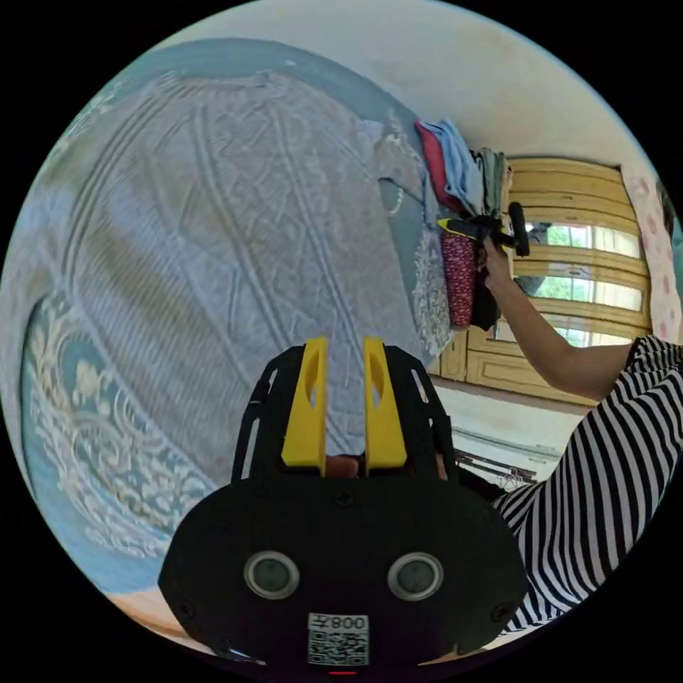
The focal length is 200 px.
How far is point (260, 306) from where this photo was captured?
0.196m

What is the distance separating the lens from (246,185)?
0.498ft

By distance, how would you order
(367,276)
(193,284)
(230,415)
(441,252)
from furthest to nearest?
(441,252) > (367,276) > (230,415) > (193,284)

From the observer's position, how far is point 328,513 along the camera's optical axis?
43mm

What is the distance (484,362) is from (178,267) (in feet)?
6.847

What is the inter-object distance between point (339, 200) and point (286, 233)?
10.8 centimetres

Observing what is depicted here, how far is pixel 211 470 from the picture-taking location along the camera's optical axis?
169 millimetres

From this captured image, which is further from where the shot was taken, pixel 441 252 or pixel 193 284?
pixel 441 252

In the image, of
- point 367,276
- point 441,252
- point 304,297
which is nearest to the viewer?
point 304,297

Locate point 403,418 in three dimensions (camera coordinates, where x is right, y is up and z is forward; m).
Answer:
(0.023, -0.028, 0.075)

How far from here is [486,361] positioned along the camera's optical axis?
1.597 metres

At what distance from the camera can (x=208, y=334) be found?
16.2cm

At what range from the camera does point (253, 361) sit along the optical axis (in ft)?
0.653

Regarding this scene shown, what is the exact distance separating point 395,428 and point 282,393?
5.0 centimetres

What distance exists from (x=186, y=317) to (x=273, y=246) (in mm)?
115

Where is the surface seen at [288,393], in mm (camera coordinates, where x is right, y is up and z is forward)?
(-25, -20, 85)

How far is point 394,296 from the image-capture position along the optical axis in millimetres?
367

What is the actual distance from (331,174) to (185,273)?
0.769ft

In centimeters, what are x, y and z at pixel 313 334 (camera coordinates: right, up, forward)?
(-4.1, 1.7, 24.9)

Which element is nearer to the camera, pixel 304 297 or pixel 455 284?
pixel 304 297

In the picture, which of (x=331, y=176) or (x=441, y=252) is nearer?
(x=331, y=176)

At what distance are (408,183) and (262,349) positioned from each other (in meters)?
0.491

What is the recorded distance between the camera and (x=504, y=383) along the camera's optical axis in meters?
1.547
